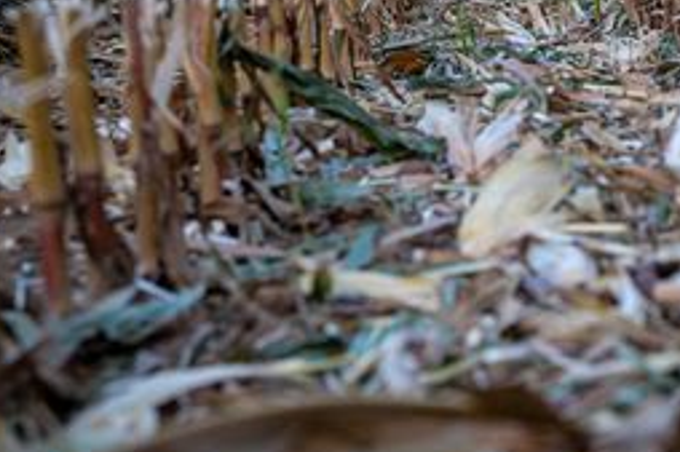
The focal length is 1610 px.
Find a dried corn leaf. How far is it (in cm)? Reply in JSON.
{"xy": [515, 201], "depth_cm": 131.9}
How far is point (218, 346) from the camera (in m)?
1.117
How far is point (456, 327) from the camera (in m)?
1.124
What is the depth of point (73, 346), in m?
1.082
